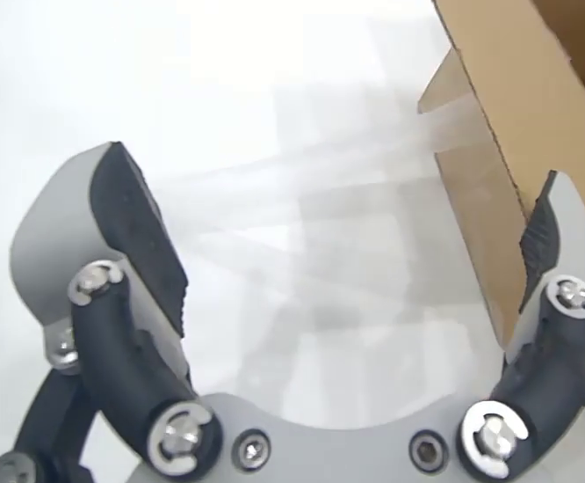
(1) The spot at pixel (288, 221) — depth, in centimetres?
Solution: 32.8 centimetres
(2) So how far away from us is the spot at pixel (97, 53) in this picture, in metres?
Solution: 0.359 metres
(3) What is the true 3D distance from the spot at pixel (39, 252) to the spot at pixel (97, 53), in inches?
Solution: 13.4 inches
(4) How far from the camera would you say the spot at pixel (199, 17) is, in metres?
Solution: 0.398 metres
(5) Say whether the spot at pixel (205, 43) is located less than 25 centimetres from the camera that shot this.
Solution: no
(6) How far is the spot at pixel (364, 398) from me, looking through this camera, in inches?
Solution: 11.3 inches
